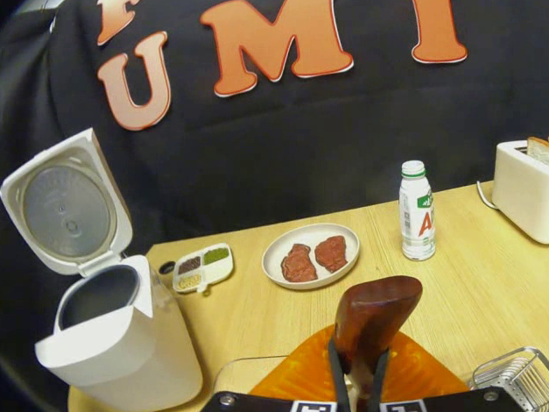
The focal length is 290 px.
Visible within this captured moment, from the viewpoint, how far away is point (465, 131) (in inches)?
22.15

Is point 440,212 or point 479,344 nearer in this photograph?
point 479,344

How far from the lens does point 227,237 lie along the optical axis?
779 mm

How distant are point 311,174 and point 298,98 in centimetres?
22.3

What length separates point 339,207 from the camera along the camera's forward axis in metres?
0.747

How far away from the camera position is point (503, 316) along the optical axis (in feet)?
0.819

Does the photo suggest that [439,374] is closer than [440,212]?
Yes

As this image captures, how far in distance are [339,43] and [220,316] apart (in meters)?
0.705

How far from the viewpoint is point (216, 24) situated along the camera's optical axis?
56.8cm

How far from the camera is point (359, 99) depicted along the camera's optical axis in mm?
595

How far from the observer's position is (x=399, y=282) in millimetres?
90

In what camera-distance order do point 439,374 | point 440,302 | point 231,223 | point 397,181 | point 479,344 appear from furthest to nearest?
point 231,223 > point 397,181 > point 440,302 > point 479,344 > point 439,374

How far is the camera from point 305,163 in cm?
70.8

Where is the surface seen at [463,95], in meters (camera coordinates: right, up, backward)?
(0.447, 0.319, -0.521)

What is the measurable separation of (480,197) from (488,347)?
0.437 metres

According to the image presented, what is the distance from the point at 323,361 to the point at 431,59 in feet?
2.324

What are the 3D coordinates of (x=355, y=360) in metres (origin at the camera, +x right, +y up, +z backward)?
(0.029, -0.074, -0.096)

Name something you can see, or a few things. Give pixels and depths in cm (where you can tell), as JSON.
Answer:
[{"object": "wooden spoon", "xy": [369, 314], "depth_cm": 8.4}, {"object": "chopstick holder", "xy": [521, 381], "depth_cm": 14.4}, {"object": "rice cooker", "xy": [116, 336]}]
